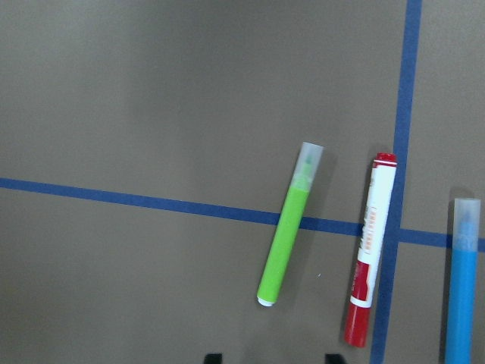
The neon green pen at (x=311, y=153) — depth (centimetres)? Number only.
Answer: 27.2
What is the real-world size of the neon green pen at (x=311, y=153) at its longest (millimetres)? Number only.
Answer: 134
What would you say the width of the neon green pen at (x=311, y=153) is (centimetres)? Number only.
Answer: 1.7
